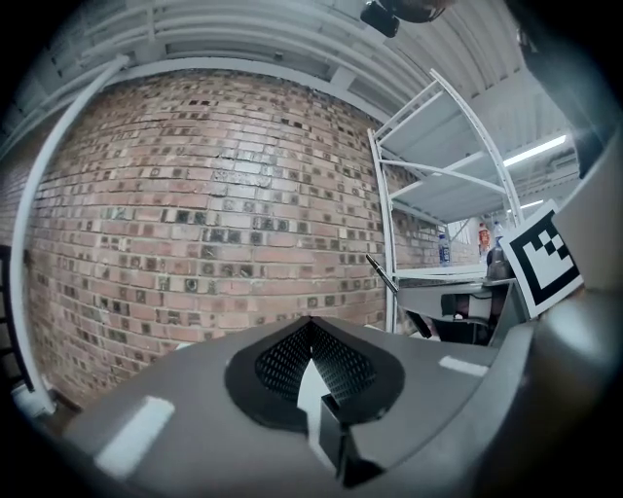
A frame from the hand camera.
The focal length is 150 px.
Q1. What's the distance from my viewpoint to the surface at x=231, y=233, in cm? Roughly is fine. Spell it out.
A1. forty-nine centimetres

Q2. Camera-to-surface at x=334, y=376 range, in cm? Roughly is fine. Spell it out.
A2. seven centimetres

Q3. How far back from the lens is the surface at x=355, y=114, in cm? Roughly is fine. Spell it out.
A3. ninety-six centimetres

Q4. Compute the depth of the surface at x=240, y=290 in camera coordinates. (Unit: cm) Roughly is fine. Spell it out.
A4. forty-eight centimetres

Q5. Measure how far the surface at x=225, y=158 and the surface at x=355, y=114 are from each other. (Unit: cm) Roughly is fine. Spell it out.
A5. one hundred fourteen centimetres

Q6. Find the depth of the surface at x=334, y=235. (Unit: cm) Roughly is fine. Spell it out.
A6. sixty-seven centimetres

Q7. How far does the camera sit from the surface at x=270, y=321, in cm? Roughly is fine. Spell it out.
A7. fifty centimetres

